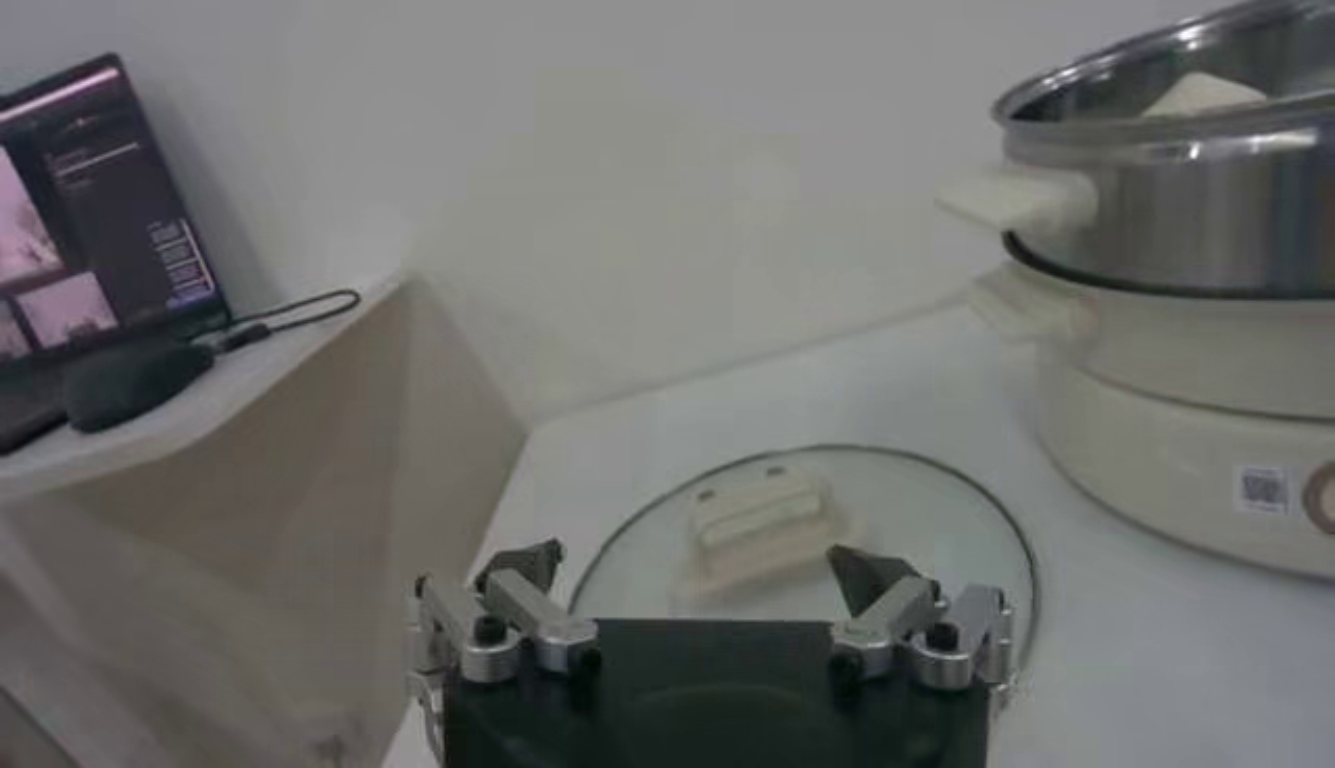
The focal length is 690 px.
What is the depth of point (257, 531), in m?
0.83
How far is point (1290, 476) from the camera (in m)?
0.29
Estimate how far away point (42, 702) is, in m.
0.87
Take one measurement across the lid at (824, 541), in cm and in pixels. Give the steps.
True size ~ 26.9 cm
Endpoints: (629, 521), (1033, 564)
Size in the image = sqrt((1033 - 629)**2 + (564 - 521)**2) = 406 px
